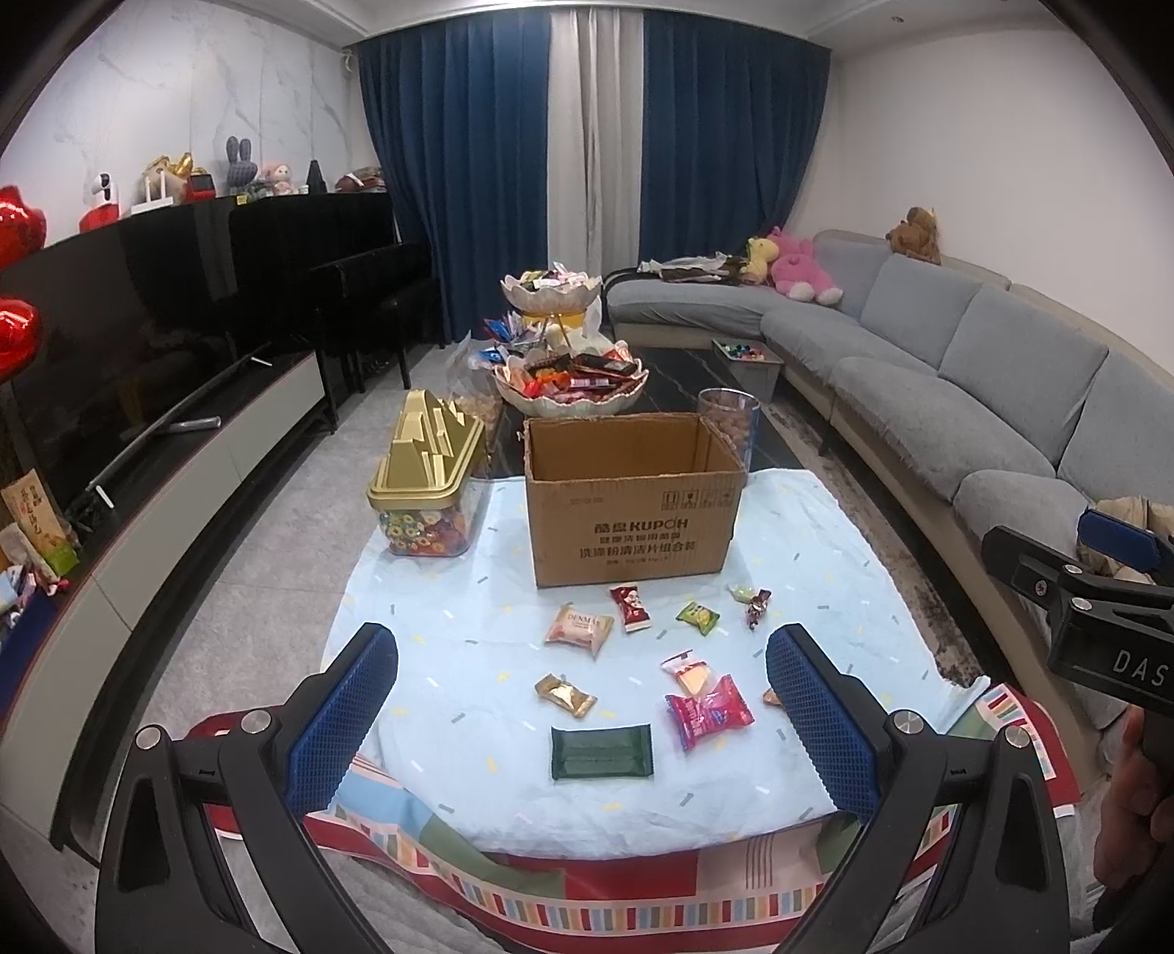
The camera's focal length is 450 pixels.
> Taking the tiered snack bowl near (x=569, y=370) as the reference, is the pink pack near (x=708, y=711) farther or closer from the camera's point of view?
closer
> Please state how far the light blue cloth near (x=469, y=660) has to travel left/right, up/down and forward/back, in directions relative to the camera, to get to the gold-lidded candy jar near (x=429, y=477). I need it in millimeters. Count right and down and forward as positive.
(-65, -196, 75)
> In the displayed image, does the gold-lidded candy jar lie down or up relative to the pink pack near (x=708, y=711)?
up
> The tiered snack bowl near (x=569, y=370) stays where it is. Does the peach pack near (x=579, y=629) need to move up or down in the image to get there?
up
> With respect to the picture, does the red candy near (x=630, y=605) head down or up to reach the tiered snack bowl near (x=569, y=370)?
up
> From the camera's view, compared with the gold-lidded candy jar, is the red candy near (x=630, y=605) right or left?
right
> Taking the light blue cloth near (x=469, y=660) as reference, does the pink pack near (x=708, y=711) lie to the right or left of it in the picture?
right
